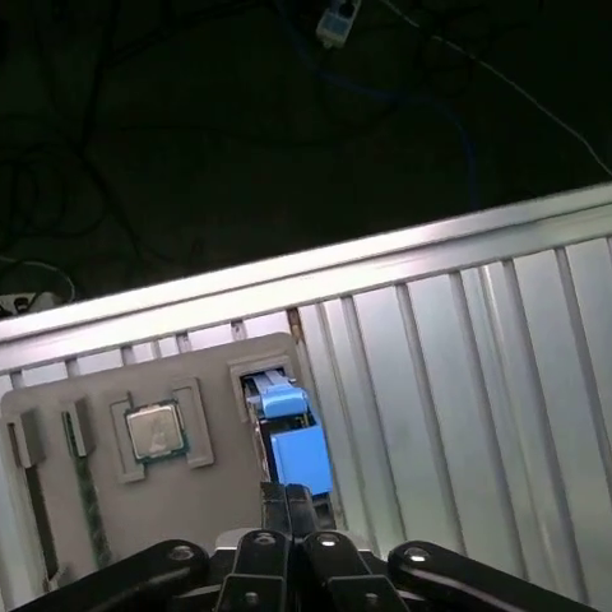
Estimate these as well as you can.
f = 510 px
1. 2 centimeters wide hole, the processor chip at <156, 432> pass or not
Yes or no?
no
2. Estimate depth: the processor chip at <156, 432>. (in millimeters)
331 millimeters
